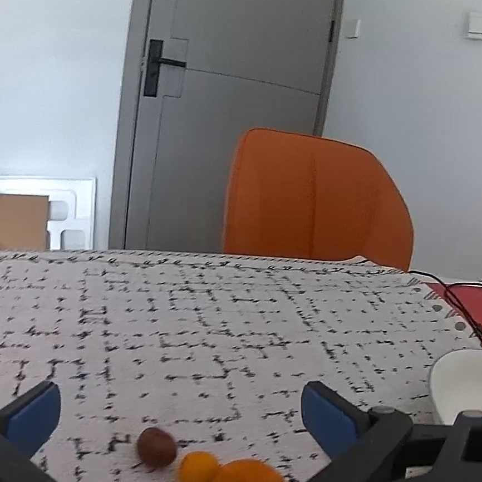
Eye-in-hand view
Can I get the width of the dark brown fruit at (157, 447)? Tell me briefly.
24 millimetres or so.

